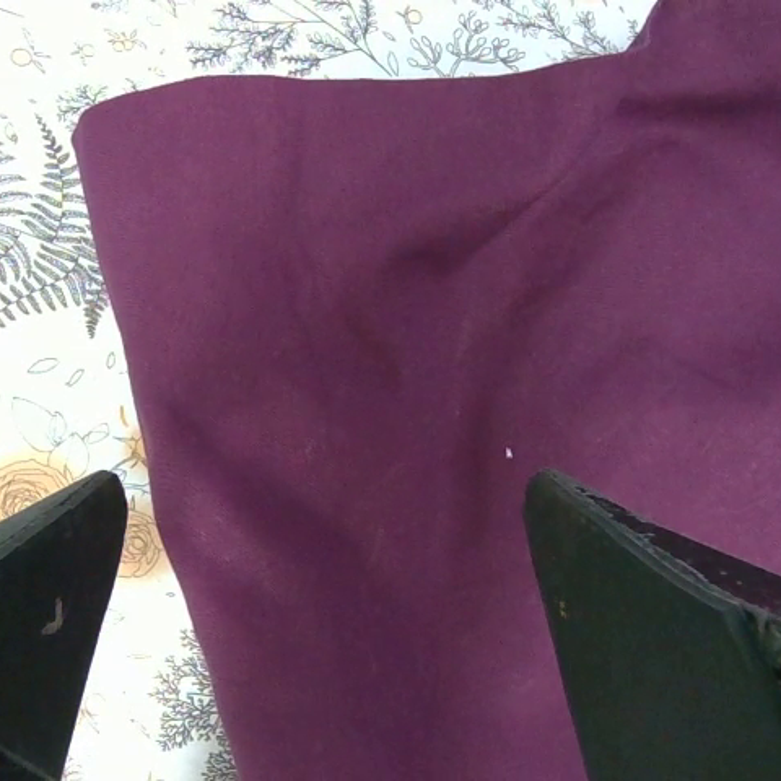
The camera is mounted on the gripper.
Operator: if the hand moves 5 cm straight ahead, does it still fall short of the cloth @ (628, 269)
(Y/N)
Robot: Y
Operator: How far to the left or right of where the gripper is pointing is the cloth @ (628, 269)?
Robot: My estimate is 10.4 cm to the right.
